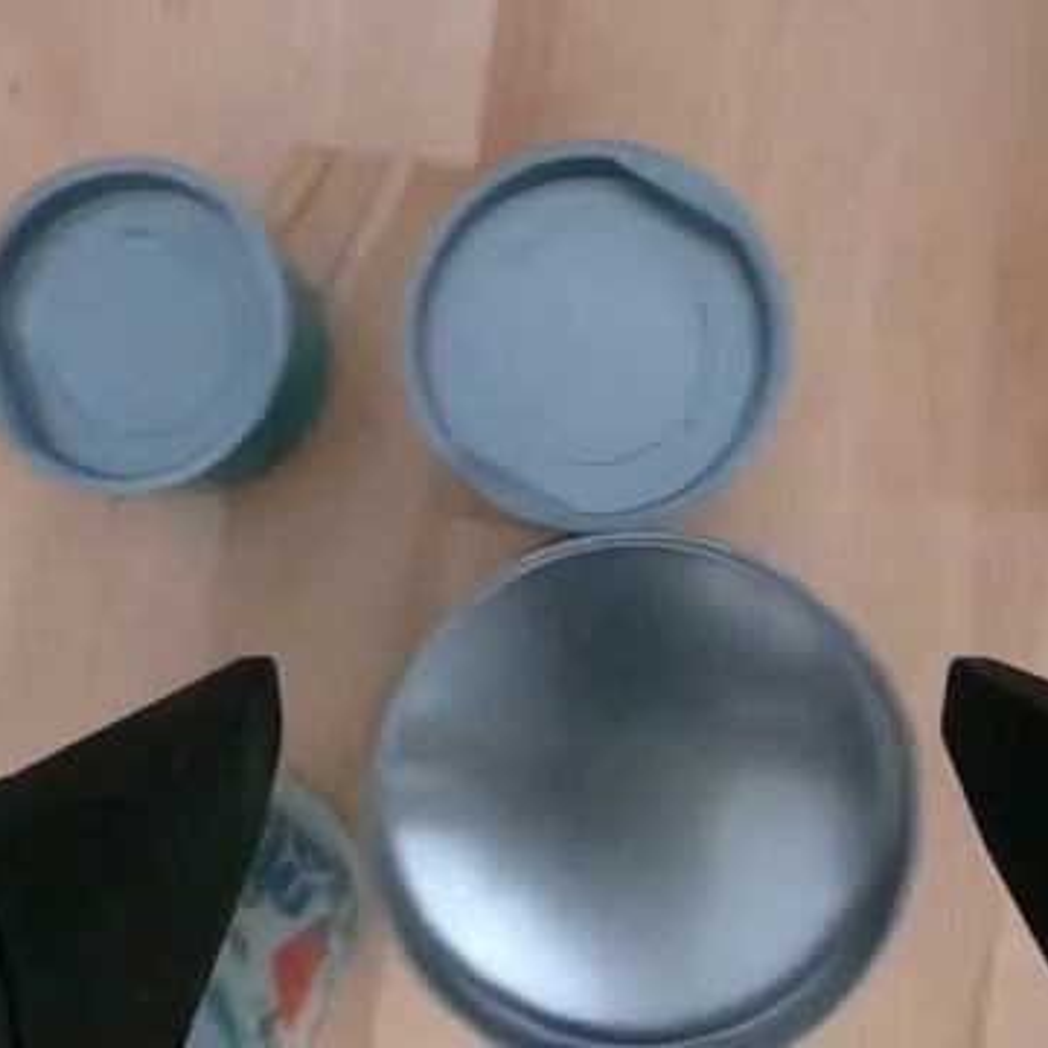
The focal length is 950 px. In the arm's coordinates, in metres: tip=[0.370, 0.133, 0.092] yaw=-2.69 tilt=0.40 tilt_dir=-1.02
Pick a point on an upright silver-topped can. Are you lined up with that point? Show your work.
Upright silver-topped can: at (638, 784)
Spot straight below the gripper: (629, 685)
Error right in the picture: about 0.001 m
Error up in the picture: about -0.012 m
Picture right, in the arm's axes = (cos(yaw), sin(yaw)) = (cos(-2.69), sin(-2.69)) = (-0.900, -0.436)
Picture up, in the arm's axes = (-sin(yaw), cos(yaw)) = (0.436, -0.900)
Move = error right * picture right + error up * picture up = 0.001 * (-0.900, -0.436) + (-0.012) * (0.436, -0.900) = (-0.006, 0.010) m
Goal = tip + move = (0.370, 0.133) + (-0.006, 0.010) = (0.364, 0.143) m
Length of the move = sqrt((-0.006)^2 + 0.010^2) = 0.012 m
Lined up (within 0.02 m)? 0.012 < 0.02, so yes
